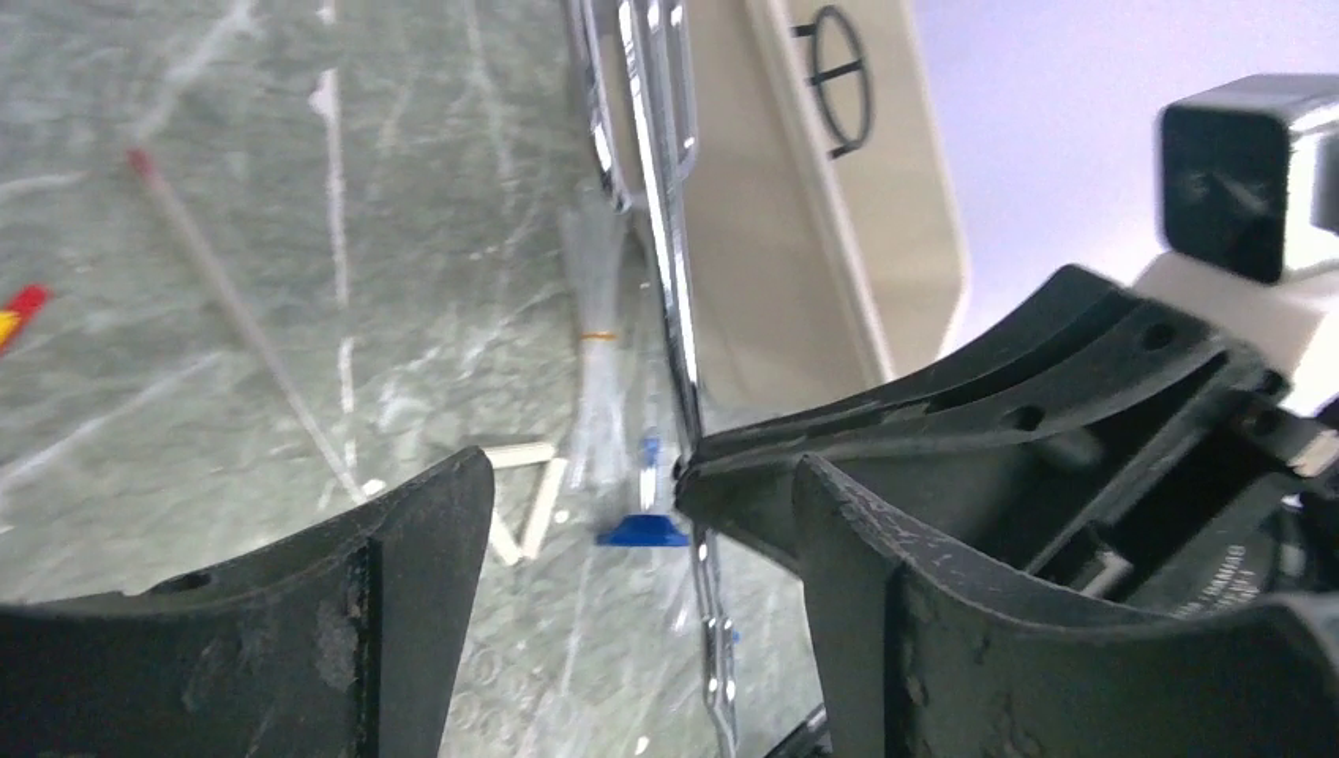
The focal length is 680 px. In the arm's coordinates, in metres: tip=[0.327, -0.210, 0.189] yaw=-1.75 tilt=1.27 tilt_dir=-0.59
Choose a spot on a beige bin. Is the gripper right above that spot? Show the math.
Beige bin: pixel (825, 243)
Where the gripper would land: (270, 475)
Gap right in the picture ≈ 0.190 m
Gap up in the picture ≈ 0.122 m
Picture right, in the arm's axes = (cos(yaw), sin(yaw)) = (cos(-1.75), sin(-1.75)) = (-0.178, -0.984)
Picture up, in the arm's axes = (-sin(yaw), cos(yaw)) = (0.984, -0.178)
Move = gap right × picture right + gap up × picture up = 0.190 × (-0.178, -0.984) + 0.122 × (0.984, -0.178) = (0.086, -0.209) m
Goal = tip + move = (0.327, -0.210) + (0.086, -0.209) = (0.413, -0.419) m
Distance to move = √(0.086² + (-0.209)²) = 0.226 m
Lined up (within 0.02 m)? 0.226 ≥ 0.02, so no
